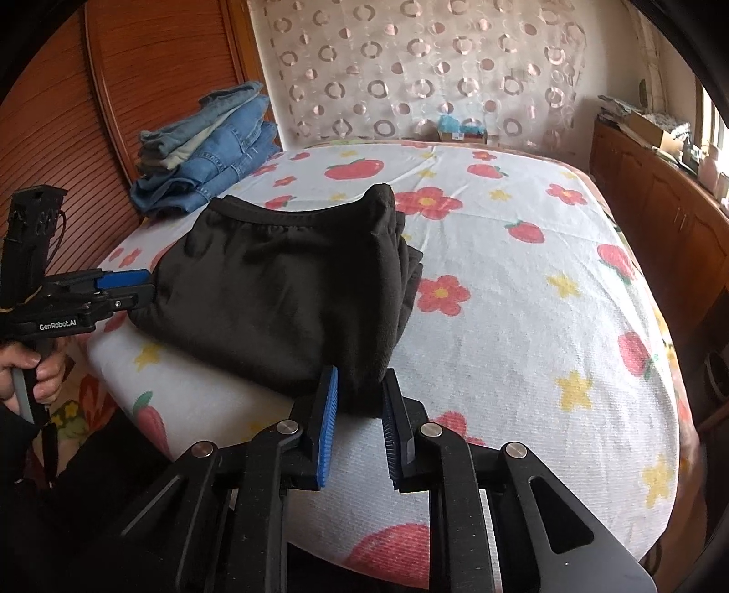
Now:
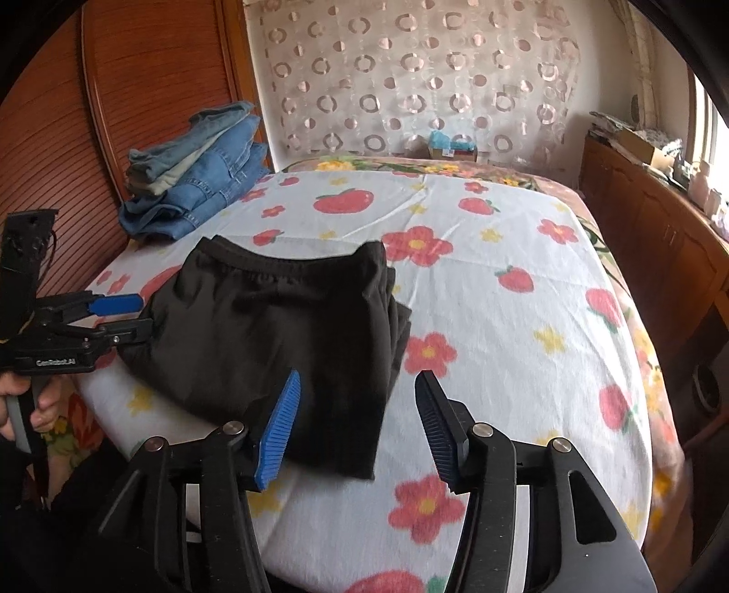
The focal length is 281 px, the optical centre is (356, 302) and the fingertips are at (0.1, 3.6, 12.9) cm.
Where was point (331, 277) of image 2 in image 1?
[341, 223]
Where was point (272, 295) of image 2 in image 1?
[281, 244]
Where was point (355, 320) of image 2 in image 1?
[364, 261]
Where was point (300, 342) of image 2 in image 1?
[310, 285]
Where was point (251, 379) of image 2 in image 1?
[259, 321]
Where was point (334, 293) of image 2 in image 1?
[343, 237]
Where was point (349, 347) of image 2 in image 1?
[359, 283]
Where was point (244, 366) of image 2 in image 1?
[252, 311]
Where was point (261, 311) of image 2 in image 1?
[270, 260]
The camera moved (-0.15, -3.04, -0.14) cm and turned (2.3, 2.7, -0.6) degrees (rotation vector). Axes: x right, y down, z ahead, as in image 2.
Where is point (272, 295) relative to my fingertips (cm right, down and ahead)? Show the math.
Same point in image 1: (281, 244)
Lens distortion: small
Without the rotation = (281, 244) rotated by (-2.3, -2.7, 0.6) degrees = (268, 254)
Shift in y = 254 - 295 = -41 px
Pixels from centre = 254 - 302 = -48 px
Depth = (focal length * move down - pixels from centre * move ahead) / shift = (281 * (-3.04) - (-48) * (-0.14)) / (-41) = (-854.24 - 6.72) / (-41) = -860.96 / (-41) = 21.0 cm
Right of the camera: about -6.5 cm
Down from the camera: about -0.5 cm
From the fingertips = (right, down, depth) - fingertips = (-6.5, -0.5, 21.0) - (0.1, 3.6, 12.9) = (-6.6, -4.1, 8.1) cm
Would the fingertips close on that exact spot? no
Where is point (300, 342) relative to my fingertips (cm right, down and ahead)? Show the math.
Same point in image 1: (310, 285)
Lens distortion: small
Without the rotation = (310, 285) rotated by (-2.3, -2.7, 0.6) degrees = (296, 296)
Shift in y = 296 - 342 = -46 px
Pixels from centre = 296 - 302 = -6 px
Depth = (focal length * move down - pixels from centre * move ahead) / shift = (281 * (-3.04) - (-6) * (-0.14)) / (-46) = (-854.24 - 0.84) / (-46) = -855.08 / (-46) = 18.6 cm
Right of the camera = (x - centre x) * depth / focal length = (300 - 356) * 18.6 / 281 = -3.7 cm
Down from the camera = (y - centre y) * depth / focal length = (342 - 302) * 18.6 / 281 = 2.6 cm
From the fingertips = (right, down, depth) - fingertips = (-3.7, 2.6, 18.6) - (0.1, 3.6, 12.9) = (-3.8, -1.0, 5.7) cm
Would the fingertips close on that exact spot? no
